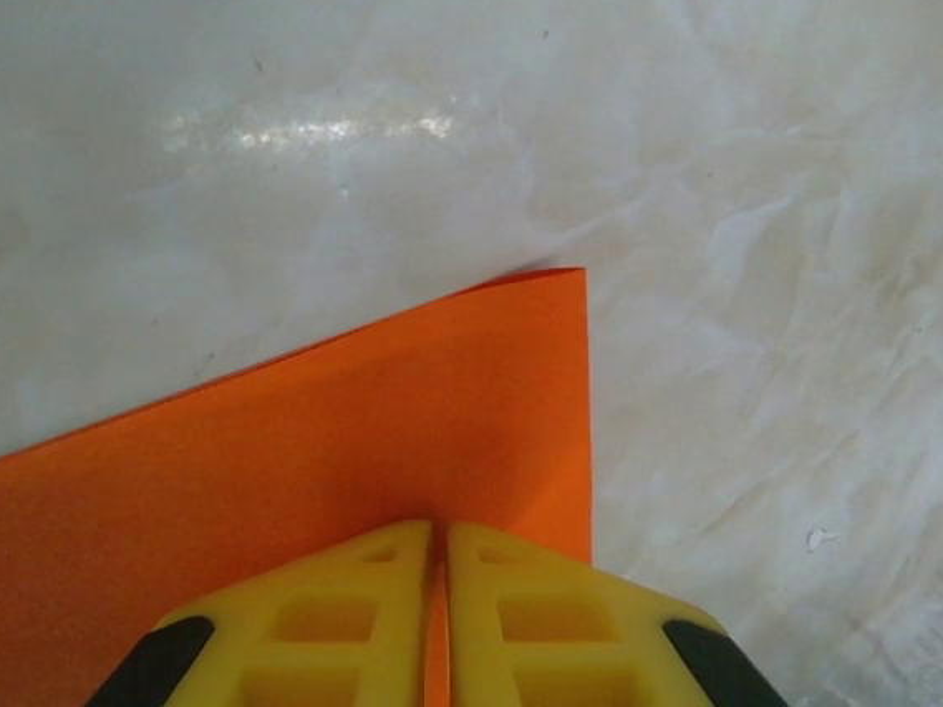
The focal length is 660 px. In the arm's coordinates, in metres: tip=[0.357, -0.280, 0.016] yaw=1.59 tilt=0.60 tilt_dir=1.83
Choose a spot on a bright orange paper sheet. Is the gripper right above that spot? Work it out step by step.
Bright orange paper sheet: pixel (444, 409)
Where the gripper would land: (434, 550)
Offset right in the picture ≈ 0.001 m
Offset up in the picture ≈ 0.022 m
Picture right, in the arm's axes = (cos(yaw), sin(yaw)) = (cos(1.59), sin(1.59)) = (-0.019, 1.000)
Picture up, in the arm's axes = (-sin(yaw), cos(yaw)) = (-1.000, -0.019)
Move = offset right × picture right + offset up × picture up = 0.001 × (-0.019, 1.000) + 0.022 × (-1.000, -0.019) = (-0.022, 0.001) m
Goal = tip + move = (0.357, -0.280) + (-0.022, 0.001) = (0.335, -0.279) m
Length of the move = √((-0.022)² + 0.001²) = 0.022 m
Lined up (within 0.02 m)? 0.022 ≥ 0.02, so no
